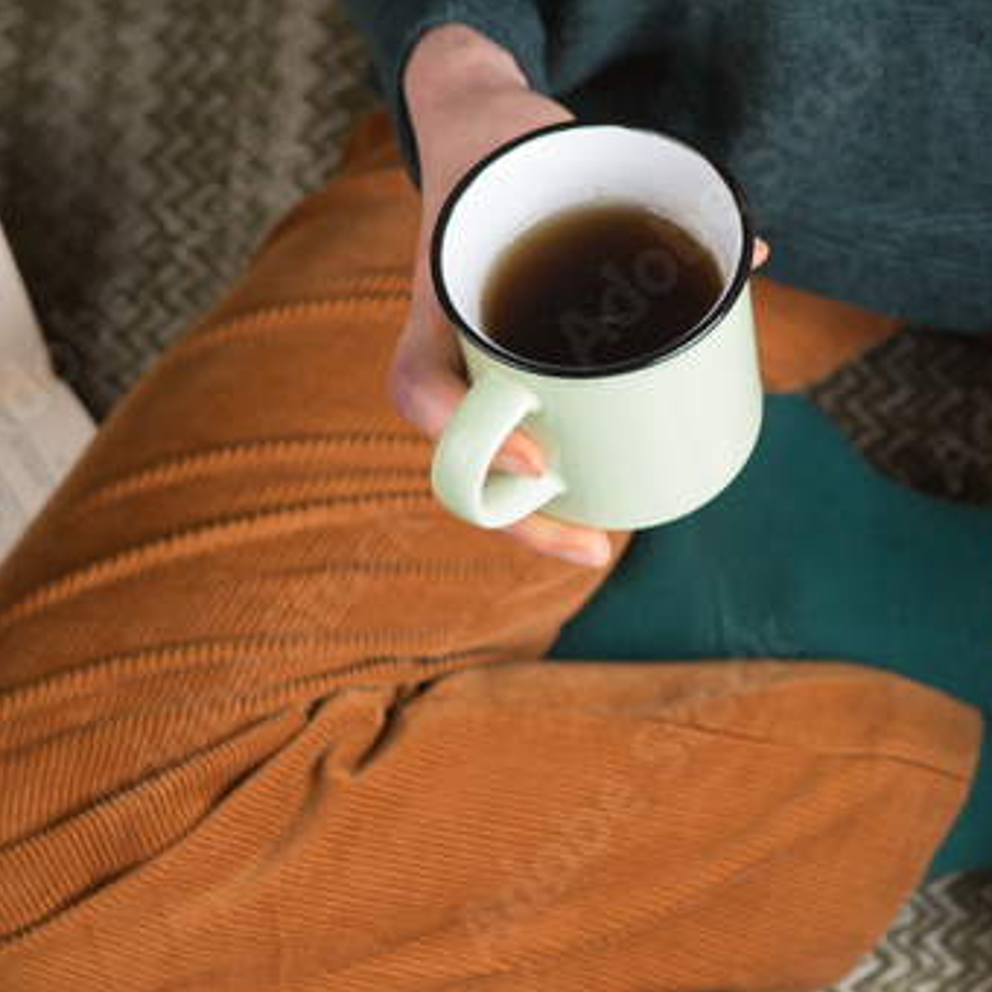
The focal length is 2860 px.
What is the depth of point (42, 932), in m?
0.819
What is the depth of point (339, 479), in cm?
84.2
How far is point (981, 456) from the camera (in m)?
1.035
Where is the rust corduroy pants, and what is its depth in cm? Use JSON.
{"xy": [754, 827], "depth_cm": 87.7}
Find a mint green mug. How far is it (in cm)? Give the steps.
Pixel: (596, 407)
Edges: (593, 124), (602, 526)
Size in the image = √((602 − 593)² + (526 − 124)²) = 402 px
Actual size ≈ 8.9 cm
Depth = focal length × actual size / size in the image = 2860 × 8.9 / 402 = 63.3 cm
